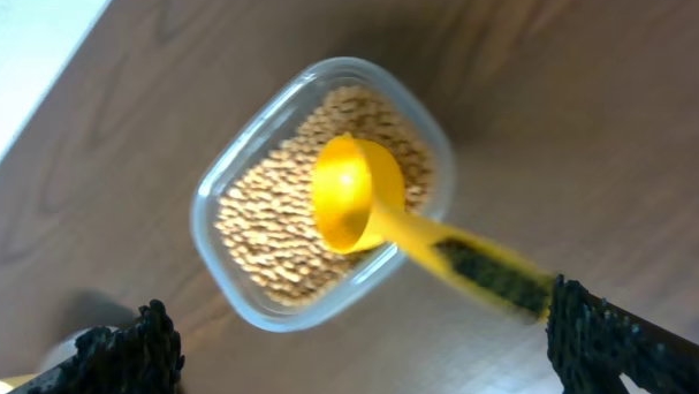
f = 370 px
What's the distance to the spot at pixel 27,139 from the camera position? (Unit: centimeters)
43.7cm

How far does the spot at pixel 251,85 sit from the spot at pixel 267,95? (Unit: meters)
0.020m

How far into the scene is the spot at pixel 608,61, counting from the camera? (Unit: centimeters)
22.6cm

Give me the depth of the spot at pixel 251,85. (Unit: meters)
0.323m

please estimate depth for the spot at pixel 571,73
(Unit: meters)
0.233m

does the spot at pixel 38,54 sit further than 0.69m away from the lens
no

